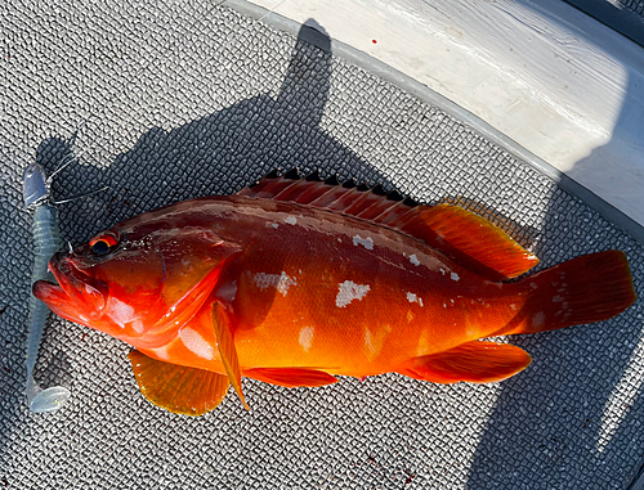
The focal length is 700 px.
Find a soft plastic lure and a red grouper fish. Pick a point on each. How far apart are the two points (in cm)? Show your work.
Soft plastic lure: at (40, 272), depth ≈ 45.8 cm
Red grouper fish: at (317, 290), depth ≈ 41.8 cm
Gap in the image plane ≈ 18.1 cm
Depth gap = 45.8 - 41.8 = 4.0 cm
Straight-line distance = √(gap in the image plane² + depth gap²) = √(18.1² + 4.0²) = 18.5 cm
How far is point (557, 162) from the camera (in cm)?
48.9
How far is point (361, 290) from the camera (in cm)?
42.4
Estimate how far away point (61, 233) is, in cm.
47.0
